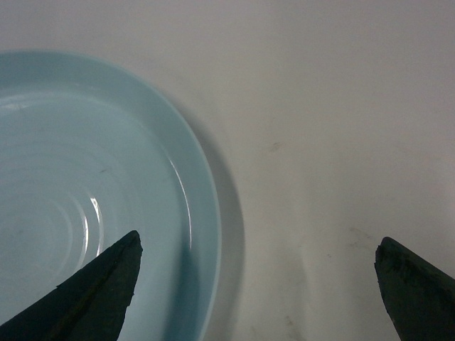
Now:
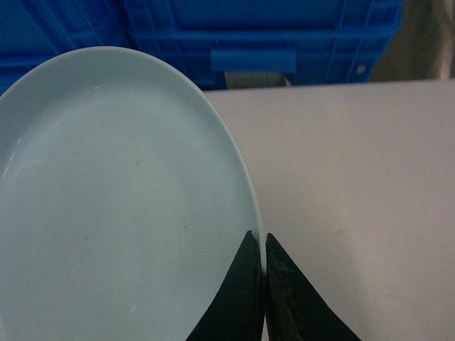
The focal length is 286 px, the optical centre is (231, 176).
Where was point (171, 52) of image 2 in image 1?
out of view
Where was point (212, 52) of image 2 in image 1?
out of view
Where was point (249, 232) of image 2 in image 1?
on the gripper
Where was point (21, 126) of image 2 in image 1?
out of view
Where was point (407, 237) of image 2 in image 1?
[366, 158]
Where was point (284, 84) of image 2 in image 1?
out of view
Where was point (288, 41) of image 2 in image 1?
out of view
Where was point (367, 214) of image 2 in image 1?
[306, 126]
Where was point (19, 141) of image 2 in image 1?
out of view
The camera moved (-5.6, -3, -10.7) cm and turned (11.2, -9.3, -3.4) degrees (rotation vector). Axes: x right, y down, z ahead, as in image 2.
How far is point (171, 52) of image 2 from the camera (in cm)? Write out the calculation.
Same point in image 1: out of view, so can't triangulate
Depth by eye ≈ 36.5 cm
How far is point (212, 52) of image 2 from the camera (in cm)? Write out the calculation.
Same point in image 1: out of view, so can't triangulate
Depth by eye ≈ 34.7 cm
